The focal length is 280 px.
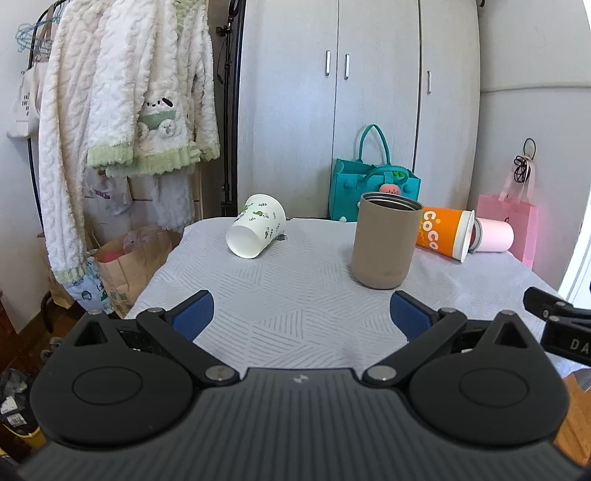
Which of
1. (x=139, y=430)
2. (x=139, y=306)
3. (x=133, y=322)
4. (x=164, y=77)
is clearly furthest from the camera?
(x=164, y=77)

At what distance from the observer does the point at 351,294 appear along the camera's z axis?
12.11 inches

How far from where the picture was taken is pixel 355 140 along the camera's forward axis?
3.211ft

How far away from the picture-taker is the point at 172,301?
0.865ft

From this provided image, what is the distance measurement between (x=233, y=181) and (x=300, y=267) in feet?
2.490

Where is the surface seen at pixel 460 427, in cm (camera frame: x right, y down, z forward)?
(3.1, 3.8, 3.6)

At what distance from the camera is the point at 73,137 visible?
0.568 meters

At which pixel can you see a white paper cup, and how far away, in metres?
(256, 225), 0.357 metres

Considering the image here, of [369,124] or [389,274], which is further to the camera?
[369,124]

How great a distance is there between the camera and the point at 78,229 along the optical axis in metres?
0.649

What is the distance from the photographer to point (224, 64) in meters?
1.029

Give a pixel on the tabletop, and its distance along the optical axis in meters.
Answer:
(296, 295), 0.299 meters

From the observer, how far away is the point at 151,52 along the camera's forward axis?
479 mm

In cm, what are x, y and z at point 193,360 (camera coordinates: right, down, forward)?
(-2.7, 3.4, 6.2)

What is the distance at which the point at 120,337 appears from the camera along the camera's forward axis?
2.56 inches

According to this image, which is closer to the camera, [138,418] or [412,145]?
[138,418]

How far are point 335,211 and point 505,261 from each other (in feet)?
1.856

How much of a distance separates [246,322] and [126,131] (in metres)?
0.487

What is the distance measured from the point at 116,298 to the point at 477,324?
106.5 cm
